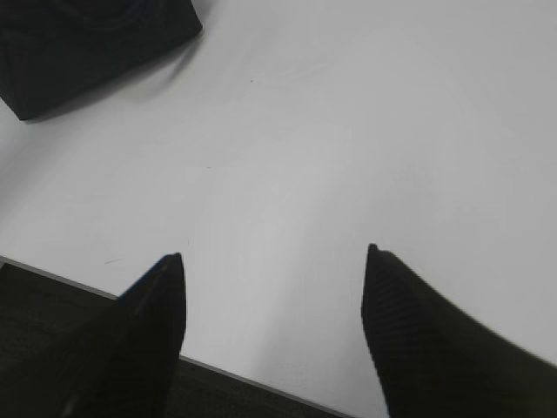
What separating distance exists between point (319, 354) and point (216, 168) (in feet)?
0.644

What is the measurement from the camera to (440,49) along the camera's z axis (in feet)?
1.730

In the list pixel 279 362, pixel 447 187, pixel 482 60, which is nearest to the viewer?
pixel 279 362

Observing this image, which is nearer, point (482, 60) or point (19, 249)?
point (19, 249)

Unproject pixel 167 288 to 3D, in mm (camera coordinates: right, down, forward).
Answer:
(-26, 22, 99)

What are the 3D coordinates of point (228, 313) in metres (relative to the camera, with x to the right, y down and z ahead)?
(-0.041, 0.095, 0.335)

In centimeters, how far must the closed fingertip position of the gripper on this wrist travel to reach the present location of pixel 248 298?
23.1

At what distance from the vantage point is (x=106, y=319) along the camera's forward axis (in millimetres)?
83

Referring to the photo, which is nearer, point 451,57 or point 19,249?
point 19,249

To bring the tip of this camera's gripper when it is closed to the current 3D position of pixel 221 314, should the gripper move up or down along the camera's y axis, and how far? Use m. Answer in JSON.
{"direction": "down", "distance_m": 0.070}

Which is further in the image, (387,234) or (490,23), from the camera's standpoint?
(490,23)

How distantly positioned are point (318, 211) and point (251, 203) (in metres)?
0.062

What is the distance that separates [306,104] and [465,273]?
23.4 centimetres

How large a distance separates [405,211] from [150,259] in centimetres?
22.9

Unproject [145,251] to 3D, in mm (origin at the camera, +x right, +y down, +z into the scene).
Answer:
(-114, 49, 364)

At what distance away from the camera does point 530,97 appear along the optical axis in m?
0.481

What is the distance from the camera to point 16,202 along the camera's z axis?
387 millimetres

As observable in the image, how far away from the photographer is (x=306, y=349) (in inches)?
12.64

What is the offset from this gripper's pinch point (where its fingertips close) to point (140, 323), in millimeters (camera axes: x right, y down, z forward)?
(-26, 0, -38)

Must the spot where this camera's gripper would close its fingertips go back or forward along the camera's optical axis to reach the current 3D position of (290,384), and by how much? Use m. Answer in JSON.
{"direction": "forward", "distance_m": 0.186}

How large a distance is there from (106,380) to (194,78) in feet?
1.496

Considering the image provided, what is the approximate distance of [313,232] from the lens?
1.241ft

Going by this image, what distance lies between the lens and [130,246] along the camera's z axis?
36.7 centimetres

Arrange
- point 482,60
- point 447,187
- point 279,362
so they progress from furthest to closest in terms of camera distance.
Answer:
point 482,60
point 447,187
point 279,362

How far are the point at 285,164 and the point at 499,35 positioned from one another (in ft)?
1.130

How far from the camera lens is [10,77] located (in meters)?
0.382

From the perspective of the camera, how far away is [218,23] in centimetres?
54.4
